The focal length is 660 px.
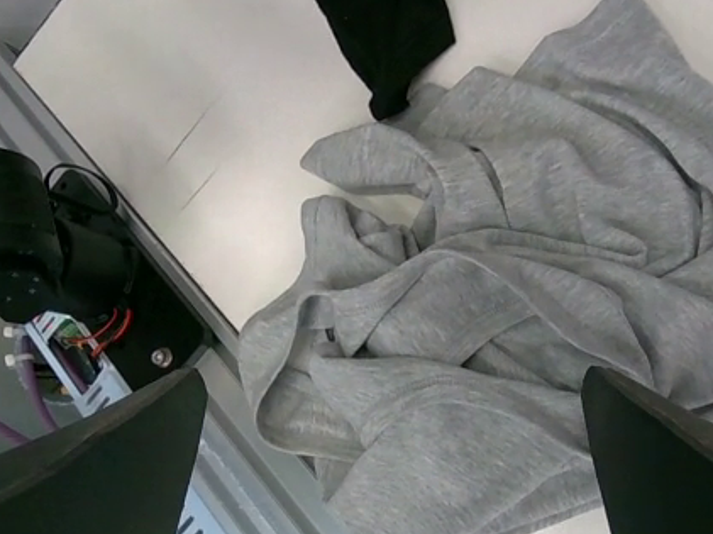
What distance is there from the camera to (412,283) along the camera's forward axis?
344mm

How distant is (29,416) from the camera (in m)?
0.506

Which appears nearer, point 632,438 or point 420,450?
point 632,438

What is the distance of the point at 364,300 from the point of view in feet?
1.120

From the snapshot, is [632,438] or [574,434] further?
[574,434]

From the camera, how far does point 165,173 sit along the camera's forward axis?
0.506 metres

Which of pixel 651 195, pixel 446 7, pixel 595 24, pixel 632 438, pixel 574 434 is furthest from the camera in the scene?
pixel 446 7

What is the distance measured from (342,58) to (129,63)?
0.638ft

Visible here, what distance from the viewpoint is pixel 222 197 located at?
0.478m

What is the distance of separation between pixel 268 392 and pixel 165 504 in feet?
0.983

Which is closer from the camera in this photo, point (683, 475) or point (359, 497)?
point (683, 475)

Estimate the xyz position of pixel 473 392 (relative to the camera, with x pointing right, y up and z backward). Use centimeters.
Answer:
(5.8, -6.2, -31.9)

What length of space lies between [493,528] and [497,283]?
0.130 metres

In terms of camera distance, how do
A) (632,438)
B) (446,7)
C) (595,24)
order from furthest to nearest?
(446,7)
(595,24)
(632,438)

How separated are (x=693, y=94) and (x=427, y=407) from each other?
22.1 cm

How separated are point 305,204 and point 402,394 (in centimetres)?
14.9

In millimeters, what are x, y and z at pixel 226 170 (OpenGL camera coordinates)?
(-92, 68, -482)

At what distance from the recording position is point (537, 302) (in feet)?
1.089

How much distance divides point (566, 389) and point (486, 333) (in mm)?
51

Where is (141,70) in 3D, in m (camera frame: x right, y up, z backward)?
(-0.169, 0.154, -0.542)

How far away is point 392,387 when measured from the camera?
32.6 cm

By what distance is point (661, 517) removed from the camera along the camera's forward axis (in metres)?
0.103

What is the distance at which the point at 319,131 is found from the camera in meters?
0.456
